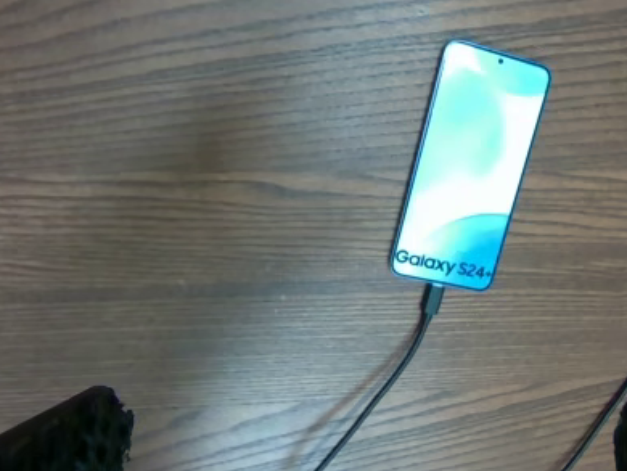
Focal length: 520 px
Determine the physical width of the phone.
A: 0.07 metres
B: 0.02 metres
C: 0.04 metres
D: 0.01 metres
A
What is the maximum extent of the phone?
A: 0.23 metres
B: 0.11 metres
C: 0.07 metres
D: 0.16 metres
D
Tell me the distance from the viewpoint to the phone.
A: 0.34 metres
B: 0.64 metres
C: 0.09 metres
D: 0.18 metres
A
